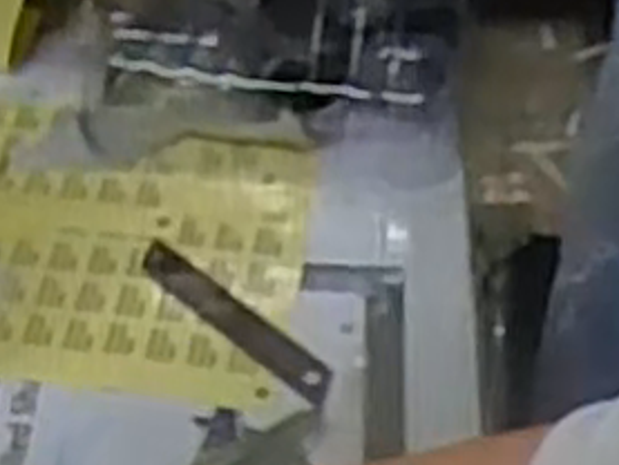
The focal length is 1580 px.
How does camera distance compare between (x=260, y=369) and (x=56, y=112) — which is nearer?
(x=260, y=369)

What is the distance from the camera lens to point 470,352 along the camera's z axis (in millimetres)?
587

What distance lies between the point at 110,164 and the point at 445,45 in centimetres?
14.0

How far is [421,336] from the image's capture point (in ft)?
1.908

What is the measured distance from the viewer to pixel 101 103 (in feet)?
2.157

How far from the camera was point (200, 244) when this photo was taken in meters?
0.605

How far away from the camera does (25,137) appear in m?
0.644

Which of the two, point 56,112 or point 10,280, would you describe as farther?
point 56,112

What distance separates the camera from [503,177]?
64.2cm

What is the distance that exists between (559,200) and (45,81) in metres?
0.222

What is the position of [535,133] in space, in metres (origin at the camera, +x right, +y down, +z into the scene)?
(0.096, -0.042, 0.684)

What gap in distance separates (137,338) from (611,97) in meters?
0.187

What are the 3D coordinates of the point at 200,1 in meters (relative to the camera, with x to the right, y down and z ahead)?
(-0.042, -0.089, 0.612)

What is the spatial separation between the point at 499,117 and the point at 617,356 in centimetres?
13.6

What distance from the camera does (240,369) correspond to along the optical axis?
56.3 centimetres

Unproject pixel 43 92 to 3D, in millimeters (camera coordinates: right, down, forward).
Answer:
(-113, -59, 669)

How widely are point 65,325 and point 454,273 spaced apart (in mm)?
149

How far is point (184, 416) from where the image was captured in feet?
1.789

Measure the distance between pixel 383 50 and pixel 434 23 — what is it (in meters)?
0.023

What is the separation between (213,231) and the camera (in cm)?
60.9
